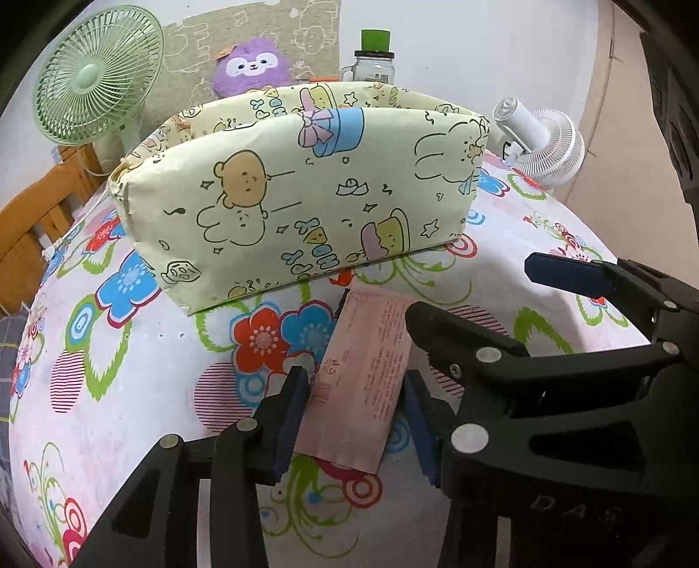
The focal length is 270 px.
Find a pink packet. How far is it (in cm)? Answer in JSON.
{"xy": [345, 424], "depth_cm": 10.8}
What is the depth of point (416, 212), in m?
0.139
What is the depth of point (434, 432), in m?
0.066
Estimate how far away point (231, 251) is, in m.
0.114
